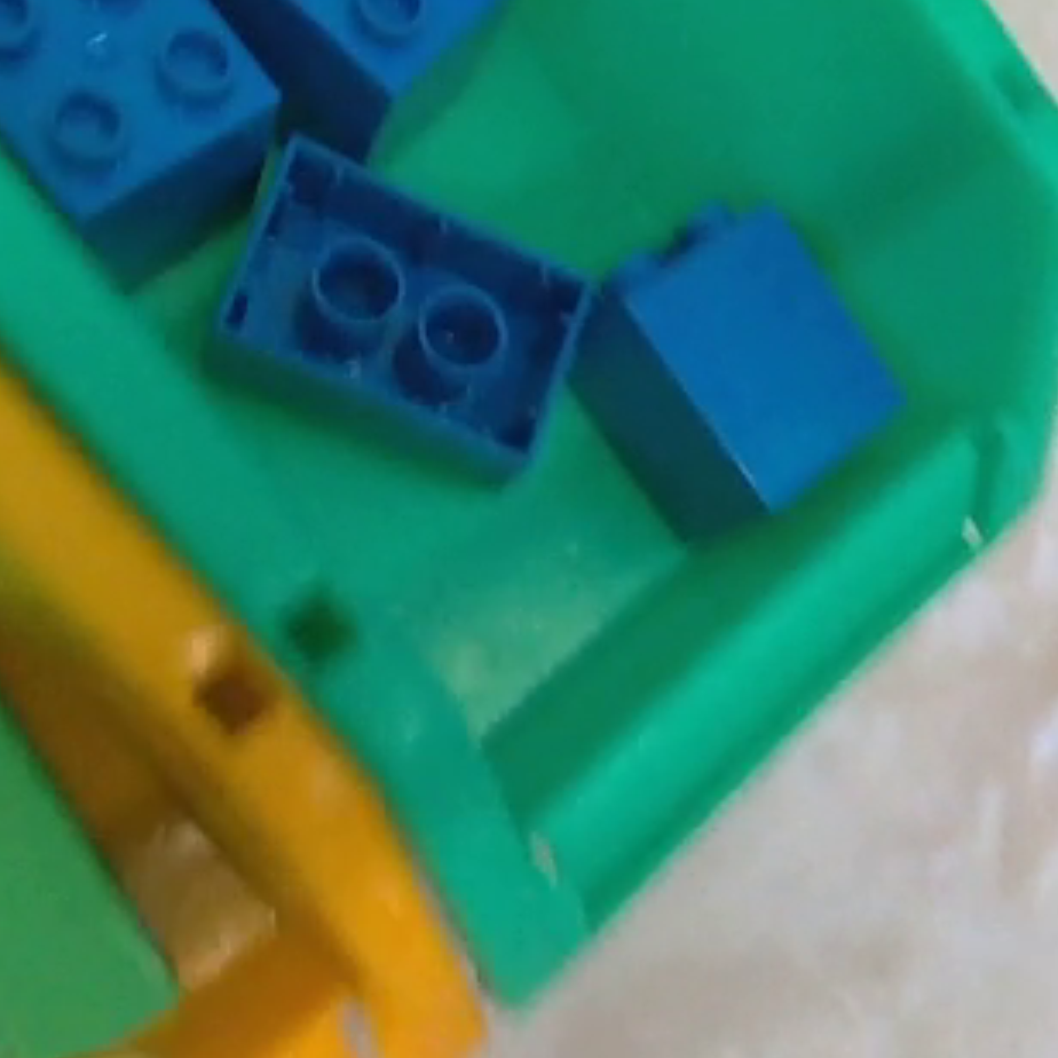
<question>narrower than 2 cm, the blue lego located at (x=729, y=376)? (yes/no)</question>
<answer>No</answer>
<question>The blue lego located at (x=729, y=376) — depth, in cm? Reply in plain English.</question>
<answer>The blue lego located at (x=729, y=376) sits 20.0 cm from the camera.</answer>
